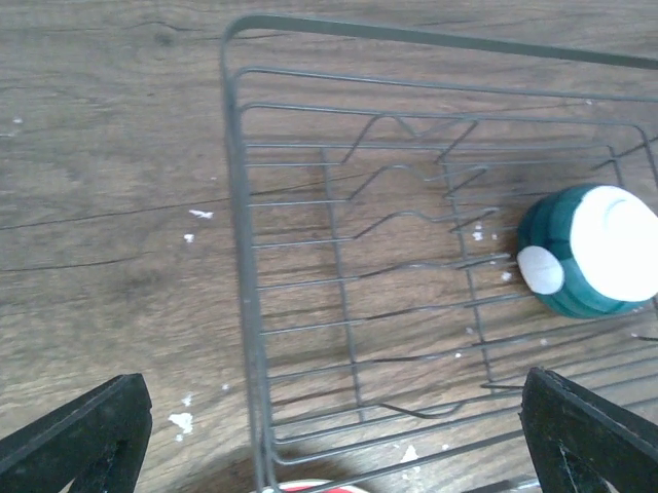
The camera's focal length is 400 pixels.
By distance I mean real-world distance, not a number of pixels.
Input: From pixel column 167, row 285, how far is pixel column 548, row 72?
Output: 43.6 cm.
Input: distance from pixel column 535, row 427 to pixel column 418, row 213?
Output: 26.3 cm.
Input: Who is nearer to the camera, pixel column 535, row 427 or pixel column 167, row 285?
Output: Pixel column 535, row 427.
Input: I'm checking: pixel column 146, row 267 further than 12 cm from the camera?
Output: Yep.
